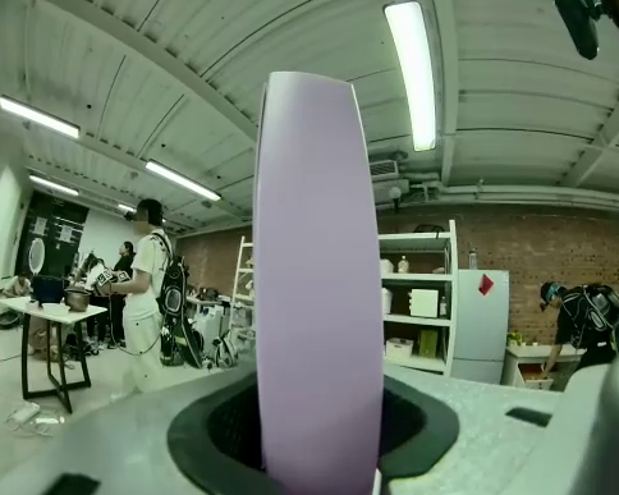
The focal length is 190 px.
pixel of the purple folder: (x=307, y=301)
